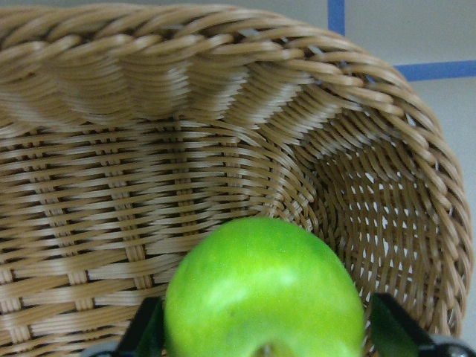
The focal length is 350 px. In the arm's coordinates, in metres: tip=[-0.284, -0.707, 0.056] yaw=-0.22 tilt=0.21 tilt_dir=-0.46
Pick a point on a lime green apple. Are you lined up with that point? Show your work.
Lime green apple: at (262, 289)
Going straight down, the gripper lands at: (264, 303)
Error right in the image: about -0.009 m
Error up in the image: about 0.021 m
Image right, in the arm's axes = (cos(yaw), sin(yaw)) = (cos(-0.22), sin(-0.22)) = (0.976, -0.218)
Image up, in the arm's axes = (-sin(yaw), cos(yaw)) = (0.218, 0.976)
Move = error right * image right + error up * image up = -0.009 * (0.976, -0.218) + 0.021 * (0.218, 0.976) = (-0.004, 0.022) m
Target = tip + move = (-0.284, -0.707) + (-0.004, 0.022) = (-0.288, -0.685) m
Distance to move = sqrt((-0.004)^2 + 0.022^2) = 0.022 m
Lined up (within 0.02 m)? 0.022 >= 0.02, so no
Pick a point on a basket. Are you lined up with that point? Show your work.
Basket: at (158, 124)
Going straight down, the gripper lands at: (264, 303)
Error right in the image: about -0.044 m
Error up in the image: about 0.082 m
Image right, in the arm's axes = (cos(yaw), sin(yaw)) = (cos(-0.22), sin(-0.22)) = (0.976, -0.218)
Image up, in the arm's axes = (-sin(yaw), cos(yaw)) = (0.218, 0.976)
Move = error right * image right + error up * image up = -0.044 * (0.976, -0.218) + 0.082 * (0.218, 0.976) = (-0.025, 0.090) m
Target = tip + move = (-0.284, -0.707) + (-0.025, 0.090) = (-0.309, -0.617) m
Distance to move = sqrt((-0.025)^2 + 0.090^2) = 0.093 m
Lined up (within 0.02 m)? 0.093 >= 0.02, so no
